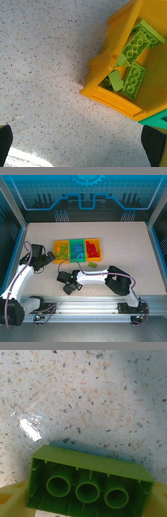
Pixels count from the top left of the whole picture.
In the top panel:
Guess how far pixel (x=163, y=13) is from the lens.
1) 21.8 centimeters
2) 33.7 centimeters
1)
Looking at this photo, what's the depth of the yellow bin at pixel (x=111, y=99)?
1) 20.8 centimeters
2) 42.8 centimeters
1)
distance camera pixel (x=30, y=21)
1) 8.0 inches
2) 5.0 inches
1)
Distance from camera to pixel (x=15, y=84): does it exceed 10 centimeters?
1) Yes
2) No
1)
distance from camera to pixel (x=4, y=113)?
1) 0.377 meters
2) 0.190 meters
2)
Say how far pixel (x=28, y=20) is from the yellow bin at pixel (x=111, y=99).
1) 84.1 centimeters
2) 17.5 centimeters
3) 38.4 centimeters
2)
